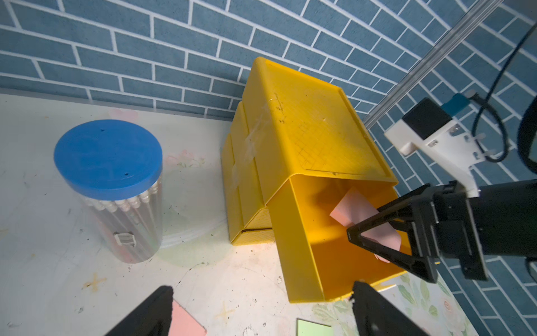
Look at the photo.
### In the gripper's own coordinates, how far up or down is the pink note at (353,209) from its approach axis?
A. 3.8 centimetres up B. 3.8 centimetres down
B

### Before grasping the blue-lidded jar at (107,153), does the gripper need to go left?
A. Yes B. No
A

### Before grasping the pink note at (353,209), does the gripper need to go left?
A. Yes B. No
B

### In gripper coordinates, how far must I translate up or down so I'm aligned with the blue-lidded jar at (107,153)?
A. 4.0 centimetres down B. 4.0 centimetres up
B

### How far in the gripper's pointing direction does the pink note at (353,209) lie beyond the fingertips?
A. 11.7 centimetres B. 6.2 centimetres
A

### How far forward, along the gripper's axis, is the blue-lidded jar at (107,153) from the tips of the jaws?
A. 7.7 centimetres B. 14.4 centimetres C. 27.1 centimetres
A

